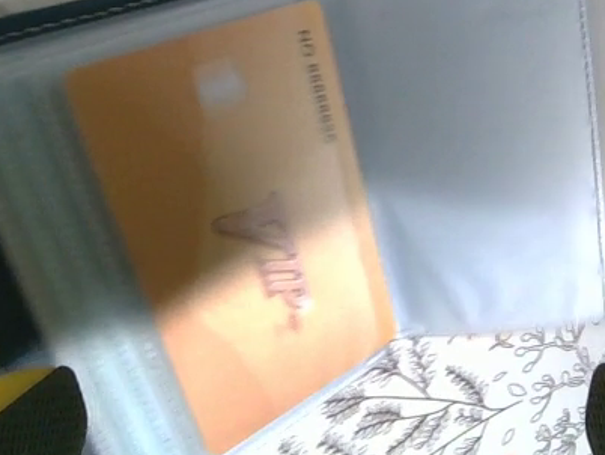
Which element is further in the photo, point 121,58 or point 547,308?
point 547,308

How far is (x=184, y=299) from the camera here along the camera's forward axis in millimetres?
118

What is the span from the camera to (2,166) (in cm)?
9.8

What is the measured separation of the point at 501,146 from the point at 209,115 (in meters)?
0.06

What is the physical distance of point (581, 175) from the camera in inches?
4.88

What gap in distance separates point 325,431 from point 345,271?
0.05 metres

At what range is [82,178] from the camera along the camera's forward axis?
0.10 meters

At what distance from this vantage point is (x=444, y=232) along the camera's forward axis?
0.14 meters

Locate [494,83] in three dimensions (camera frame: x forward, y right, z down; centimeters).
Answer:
(12.3, 4.2, -3.1)

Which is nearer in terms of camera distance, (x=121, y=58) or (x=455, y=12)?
(x=121, y=58)

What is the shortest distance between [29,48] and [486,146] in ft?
0.31

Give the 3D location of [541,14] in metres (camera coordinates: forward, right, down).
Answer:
(0.116, 0.049, -0.044)

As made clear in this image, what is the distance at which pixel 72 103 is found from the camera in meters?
0.10

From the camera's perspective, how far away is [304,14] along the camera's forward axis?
0.12m

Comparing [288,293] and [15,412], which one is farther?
[288,293]

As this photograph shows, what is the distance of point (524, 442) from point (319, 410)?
0.330 ft

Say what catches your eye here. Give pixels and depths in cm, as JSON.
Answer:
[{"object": "card holder", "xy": [471, 131], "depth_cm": 12.9}, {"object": "orange credit card", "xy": [231, 237], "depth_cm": 12.1}]

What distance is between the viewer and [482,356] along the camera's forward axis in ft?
0.64
